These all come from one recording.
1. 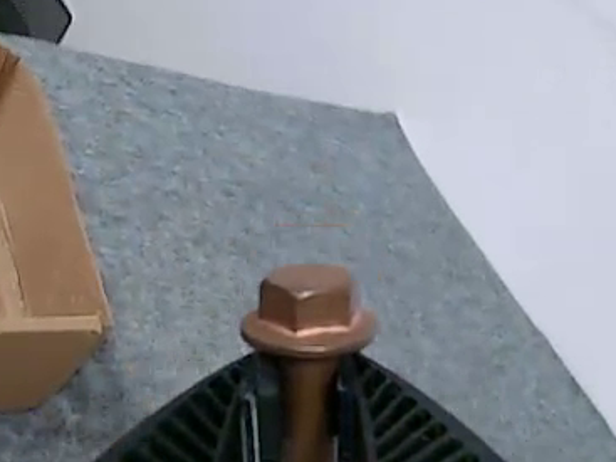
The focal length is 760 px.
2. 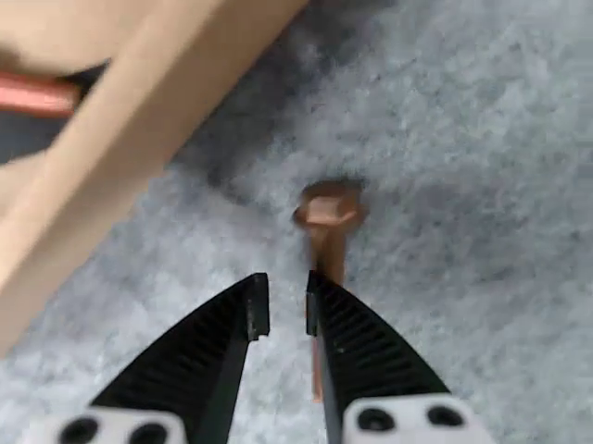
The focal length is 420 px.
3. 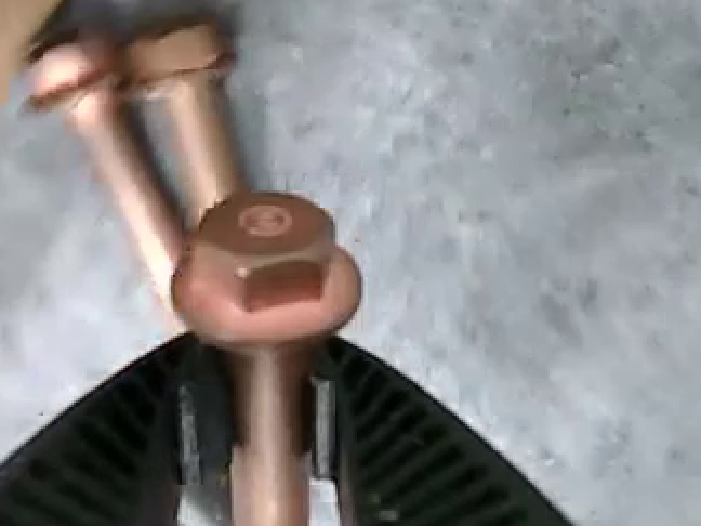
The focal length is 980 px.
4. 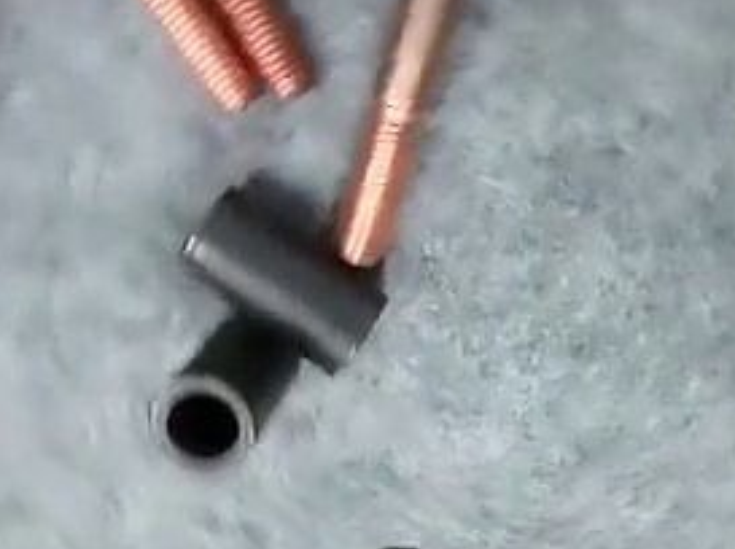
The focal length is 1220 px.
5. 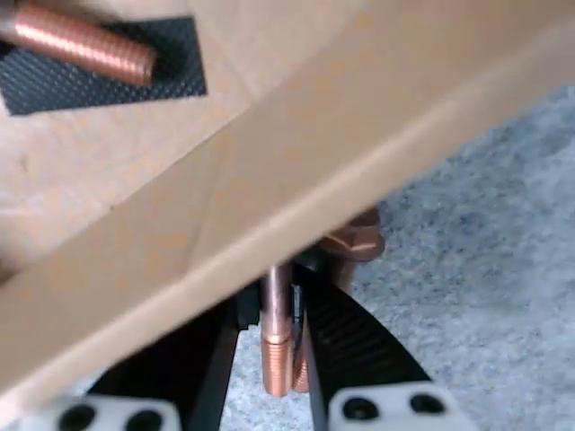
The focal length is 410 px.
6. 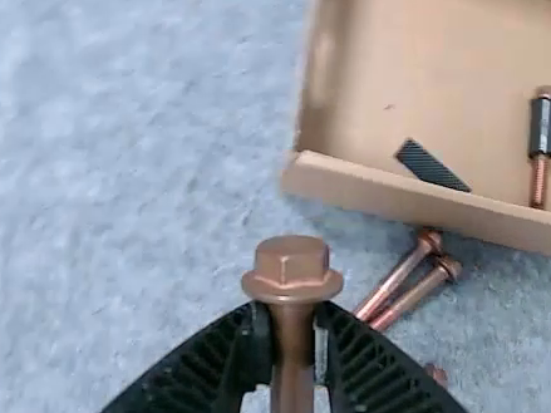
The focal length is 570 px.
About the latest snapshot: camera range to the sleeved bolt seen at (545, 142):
13.1 in.
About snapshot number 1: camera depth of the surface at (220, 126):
24.8 in.
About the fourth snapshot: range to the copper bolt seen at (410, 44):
8.0 in.
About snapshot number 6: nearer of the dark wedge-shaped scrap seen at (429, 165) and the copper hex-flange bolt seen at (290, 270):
The copper hex-flange bolt.
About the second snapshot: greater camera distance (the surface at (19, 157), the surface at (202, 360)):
The surface at (19, 157).
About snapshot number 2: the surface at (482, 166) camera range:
4.6 in.
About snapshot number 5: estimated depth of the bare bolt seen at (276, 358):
4.8 in.
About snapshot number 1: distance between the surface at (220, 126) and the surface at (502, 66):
9.8 in.
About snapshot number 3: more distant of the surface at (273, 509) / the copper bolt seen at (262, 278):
The surface at (273, 509).
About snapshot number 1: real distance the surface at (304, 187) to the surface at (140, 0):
19.1 in.
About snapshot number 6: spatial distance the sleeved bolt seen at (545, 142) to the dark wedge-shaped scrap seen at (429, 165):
2.8 in.
